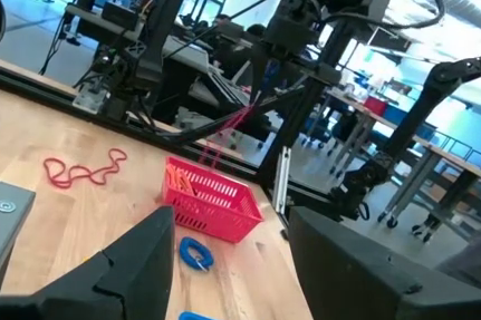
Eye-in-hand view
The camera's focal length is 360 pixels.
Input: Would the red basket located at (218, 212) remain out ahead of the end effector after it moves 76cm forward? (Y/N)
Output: N
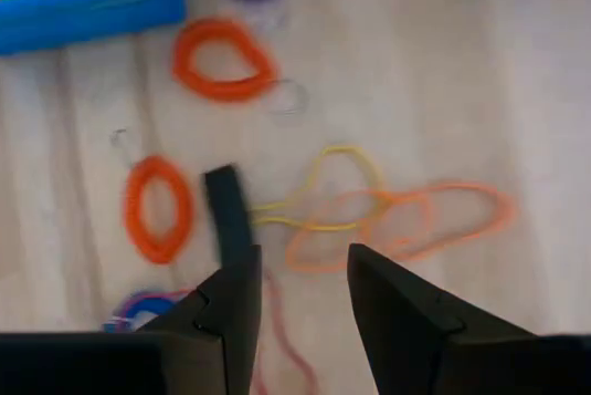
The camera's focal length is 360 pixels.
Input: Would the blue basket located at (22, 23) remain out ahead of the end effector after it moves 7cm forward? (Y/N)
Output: Y
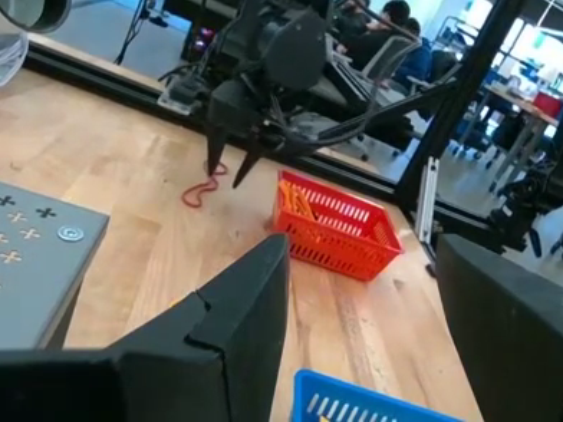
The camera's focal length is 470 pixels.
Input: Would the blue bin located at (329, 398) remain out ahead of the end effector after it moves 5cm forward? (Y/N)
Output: Y
